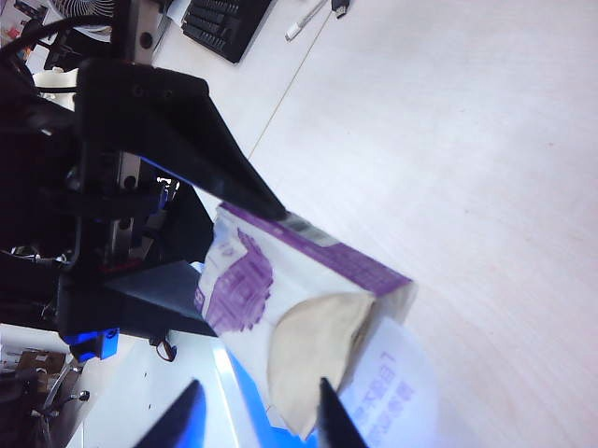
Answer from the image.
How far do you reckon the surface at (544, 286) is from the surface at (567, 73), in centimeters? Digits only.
13.1
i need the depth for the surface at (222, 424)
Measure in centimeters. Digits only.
39.8
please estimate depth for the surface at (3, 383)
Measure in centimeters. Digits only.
272.8
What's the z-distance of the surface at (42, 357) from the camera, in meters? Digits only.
3.041
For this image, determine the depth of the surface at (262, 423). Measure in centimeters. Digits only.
36.5
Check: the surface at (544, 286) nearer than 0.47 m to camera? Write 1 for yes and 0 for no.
1
